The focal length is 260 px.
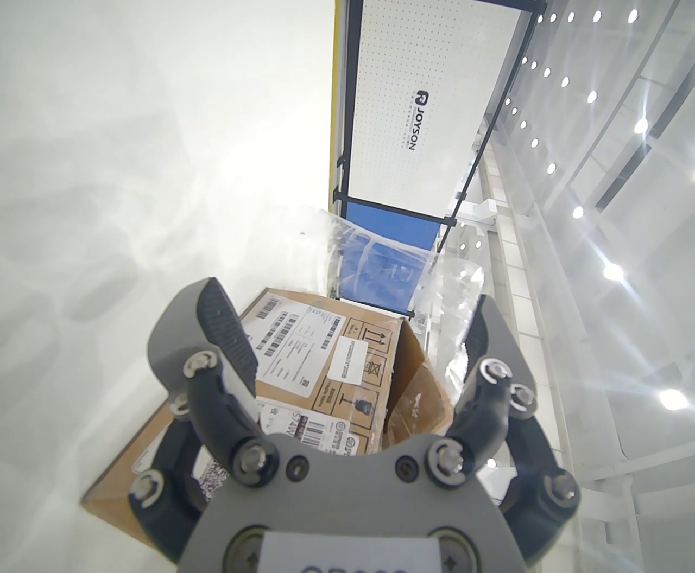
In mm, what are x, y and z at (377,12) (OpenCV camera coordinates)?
(135, -1711, 1513)

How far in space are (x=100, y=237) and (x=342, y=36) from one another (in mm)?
2244

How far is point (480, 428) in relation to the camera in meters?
0.070

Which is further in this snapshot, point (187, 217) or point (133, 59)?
point (187, 217)

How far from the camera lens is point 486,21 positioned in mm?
1392

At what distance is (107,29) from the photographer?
9.2 centimetres

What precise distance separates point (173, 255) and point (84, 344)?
0.066m

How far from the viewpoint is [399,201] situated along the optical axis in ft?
7.748

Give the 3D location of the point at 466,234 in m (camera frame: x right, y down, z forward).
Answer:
(3.678, -1.705, 8.501)

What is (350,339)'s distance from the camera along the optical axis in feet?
0.859

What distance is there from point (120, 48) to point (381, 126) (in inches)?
87.12

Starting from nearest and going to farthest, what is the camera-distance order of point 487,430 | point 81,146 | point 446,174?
point 487,430 → point 81,146 → point 446,174

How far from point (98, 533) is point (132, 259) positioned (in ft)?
0.553

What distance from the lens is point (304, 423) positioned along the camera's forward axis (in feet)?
0.628

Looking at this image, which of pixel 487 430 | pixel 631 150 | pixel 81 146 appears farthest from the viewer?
pixel 631 150

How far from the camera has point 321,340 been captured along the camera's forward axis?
256 millimetres

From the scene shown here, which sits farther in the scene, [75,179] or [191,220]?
[191,220]

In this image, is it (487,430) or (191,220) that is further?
(191,220)

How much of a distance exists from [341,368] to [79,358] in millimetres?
173

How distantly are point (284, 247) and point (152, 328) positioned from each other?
185 mm

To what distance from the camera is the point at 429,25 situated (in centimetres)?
148.4

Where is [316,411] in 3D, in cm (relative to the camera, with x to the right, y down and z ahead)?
(-2.9, 9.7, 20.0)

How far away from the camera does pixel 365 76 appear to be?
177.2 centimetres
